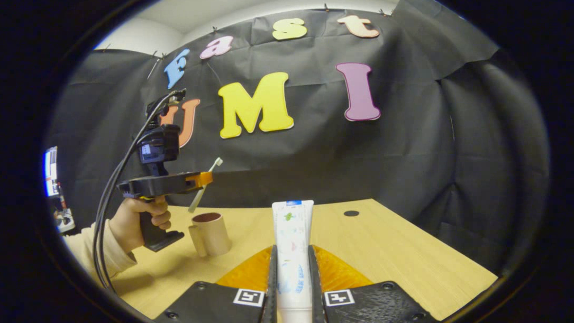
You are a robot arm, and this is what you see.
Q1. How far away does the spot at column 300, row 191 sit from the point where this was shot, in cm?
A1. 69.7cm

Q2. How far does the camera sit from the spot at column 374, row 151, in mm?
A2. 615mm

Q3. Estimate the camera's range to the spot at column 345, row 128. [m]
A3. 0.638m

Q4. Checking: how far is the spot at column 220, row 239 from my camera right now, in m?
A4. 0.315m

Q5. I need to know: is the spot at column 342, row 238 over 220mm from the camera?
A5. yes

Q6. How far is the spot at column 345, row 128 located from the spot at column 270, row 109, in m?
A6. 0.337m

